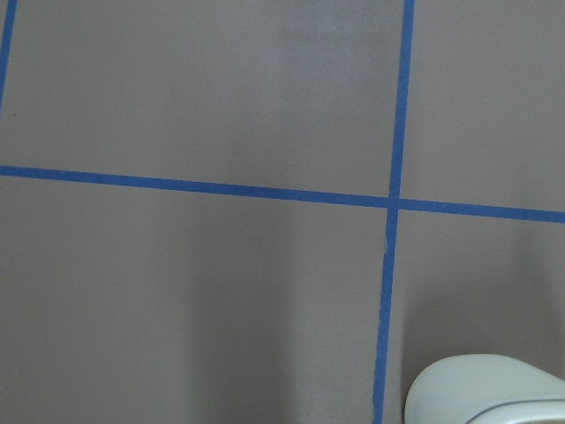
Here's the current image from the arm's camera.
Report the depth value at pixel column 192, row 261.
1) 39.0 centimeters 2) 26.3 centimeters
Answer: 1
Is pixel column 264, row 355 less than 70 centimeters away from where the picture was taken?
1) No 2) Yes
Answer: 2
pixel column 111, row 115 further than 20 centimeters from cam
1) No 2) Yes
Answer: 2
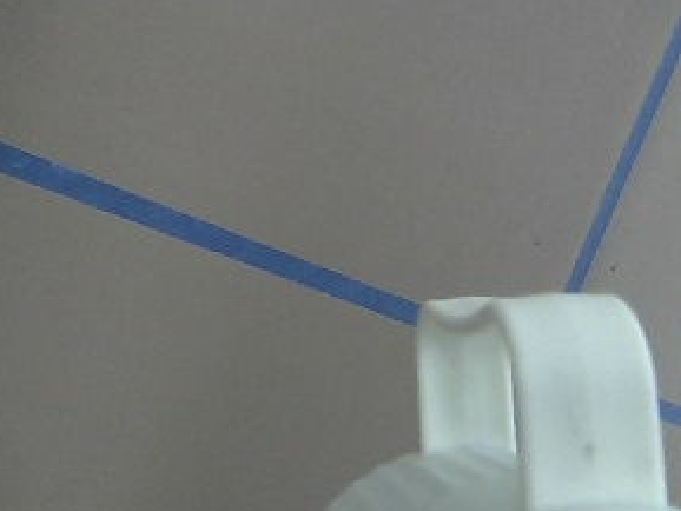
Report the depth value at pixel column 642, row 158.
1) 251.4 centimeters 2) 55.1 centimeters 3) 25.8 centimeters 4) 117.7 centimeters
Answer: 2
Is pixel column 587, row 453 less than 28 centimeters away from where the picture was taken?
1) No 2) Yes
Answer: 2
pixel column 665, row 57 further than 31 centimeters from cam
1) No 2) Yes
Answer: 2
